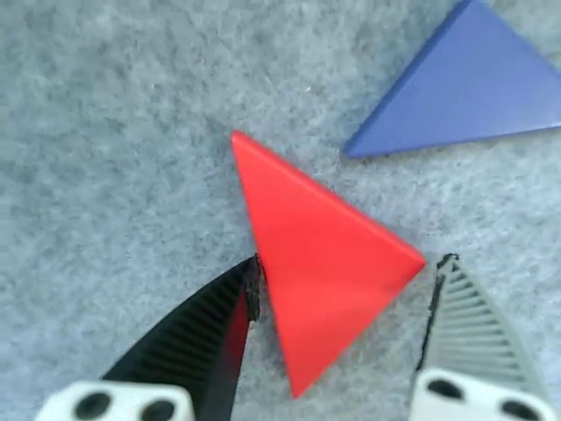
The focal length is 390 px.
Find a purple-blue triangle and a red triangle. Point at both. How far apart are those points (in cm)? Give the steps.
Purple-blue triangle: pixel (478, 83), depth ~ 9.6 cm
Red triangle: pixel (336, 267), depth ~ 11.6 cm
Offset in the image plane ~ 5.6 cm
Depth offset = 11.6 - 9.6 = 2.0 cm
Straight-line distance = sqrt(offset in the image plane**2 + depth offset**2) = sqrt(5.6**2 + 2.0**2) = 5.9 cm
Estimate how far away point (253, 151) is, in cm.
10.4
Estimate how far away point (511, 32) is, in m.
0.091
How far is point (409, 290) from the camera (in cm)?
13.0
